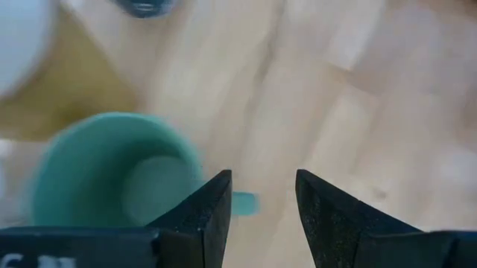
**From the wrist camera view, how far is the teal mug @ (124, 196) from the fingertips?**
6.1 inches

